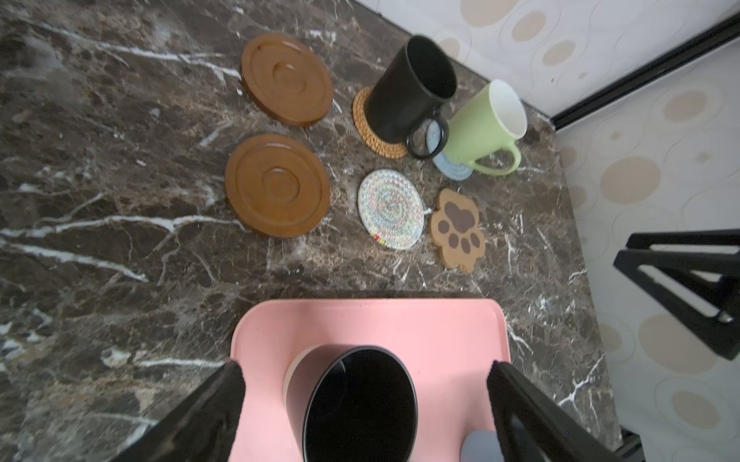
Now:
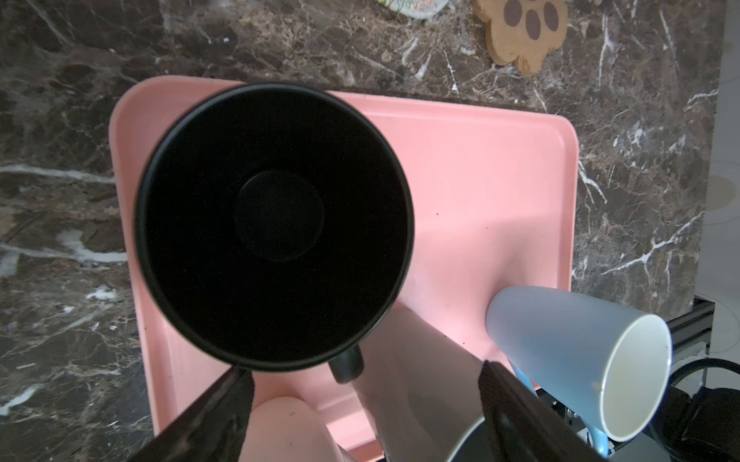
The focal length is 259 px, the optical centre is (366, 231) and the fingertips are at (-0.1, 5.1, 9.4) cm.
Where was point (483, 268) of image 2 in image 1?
[453, 416]
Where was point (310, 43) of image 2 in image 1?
[343, 268]
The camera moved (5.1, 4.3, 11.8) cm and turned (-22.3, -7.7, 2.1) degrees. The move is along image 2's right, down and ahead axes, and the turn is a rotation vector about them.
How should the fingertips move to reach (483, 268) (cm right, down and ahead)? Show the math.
Same point in image 1: (453, 416)
Lens distortion: small, but non-square pixels can throw off triangulation
Estimated depth ≈ 25.2 cm
Right of the camera ≈ 11.3 cm
Down from the camera ≈ 3.3 cm
Offset = (right, down, depth) - fingertips = (11.3, 3.3, 25.2) - (-0.1, 5.1, 9.4) = (11.4, -1.8, 15.8) cm
Between the fingers? no
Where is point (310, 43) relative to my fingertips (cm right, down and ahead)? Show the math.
Same point in image 1: (343, 268)
Lens distortion: small, but non-square pixels can throw off triangulation
Estimated depth ≈ 17.8 cm
Right of the camera ≈ -3.8 cm
Down from the camera ≈ -12.1 cm
Offset = (right, down, depth) - fingertips = (-3.8, -12.1, 17.8) - (-0.1, 5.1, 9.4) = (-3.7, -17.2, 8.4) cm
Between the fingers? no
